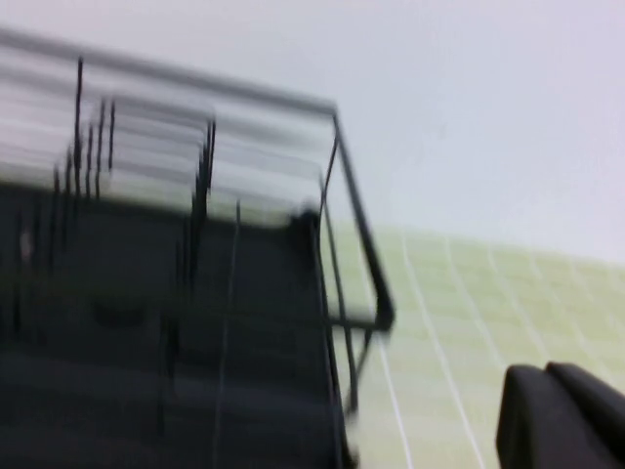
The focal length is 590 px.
Operator: So how far is the surface at 206,414 from the surface at 371,57? I need it in cm.
Robot: 32.9 cm
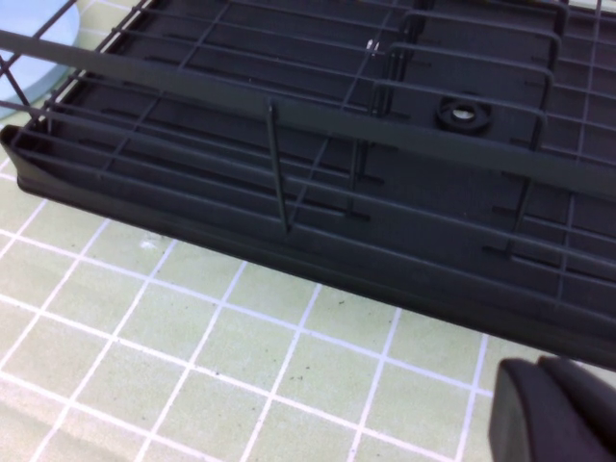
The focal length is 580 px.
Operator: So how far is the surface at 211,357 from the surface at 79,85? I need it in cm.
Robot: 23.0 cm
